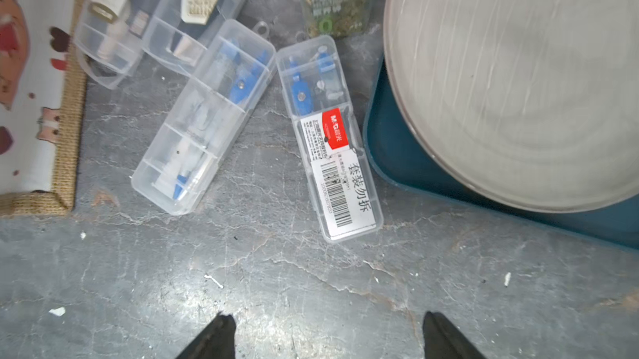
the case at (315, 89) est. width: 4.0 cm
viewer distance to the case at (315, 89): 17.5 cm
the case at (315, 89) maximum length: 12.5 cm
